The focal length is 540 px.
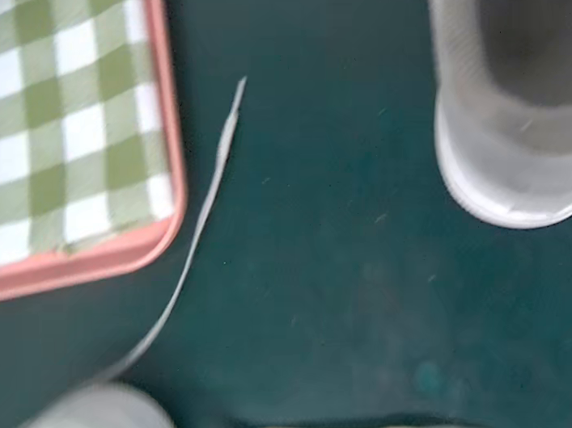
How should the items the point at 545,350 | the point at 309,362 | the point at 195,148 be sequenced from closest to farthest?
the point at 545,350
the point at 309,362
the point at 195,148

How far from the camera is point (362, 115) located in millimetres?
280

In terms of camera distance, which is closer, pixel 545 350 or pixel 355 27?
pixel 545 350

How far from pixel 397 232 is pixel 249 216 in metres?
0.078

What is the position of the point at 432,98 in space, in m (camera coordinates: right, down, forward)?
(0.076, -0.056, 0.271)

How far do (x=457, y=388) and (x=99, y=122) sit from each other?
0.731ft

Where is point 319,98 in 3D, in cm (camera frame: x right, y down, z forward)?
(1.9, -5.8, 28.7)

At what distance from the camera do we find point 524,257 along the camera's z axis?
0.829 feet

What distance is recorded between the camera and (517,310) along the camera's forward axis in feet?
0.825

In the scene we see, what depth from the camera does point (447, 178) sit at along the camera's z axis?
0.854 ft

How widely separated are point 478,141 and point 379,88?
12.3cm

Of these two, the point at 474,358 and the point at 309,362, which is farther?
the point at 309,362

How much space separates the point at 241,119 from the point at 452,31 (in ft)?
0.500

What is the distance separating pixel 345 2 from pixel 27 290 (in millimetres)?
220

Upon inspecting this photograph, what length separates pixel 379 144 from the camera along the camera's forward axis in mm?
276

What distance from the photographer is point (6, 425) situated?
0.316m

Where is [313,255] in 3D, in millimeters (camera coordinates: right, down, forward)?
(15, 19, 280)

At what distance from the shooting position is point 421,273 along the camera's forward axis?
0.265 metres

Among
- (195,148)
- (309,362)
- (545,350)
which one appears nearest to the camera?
(545,350)

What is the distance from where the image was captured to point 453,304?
0.852 feet

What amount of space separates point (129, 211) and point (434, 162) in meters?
0.157

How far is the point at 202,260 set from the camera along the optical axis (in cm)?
29.6
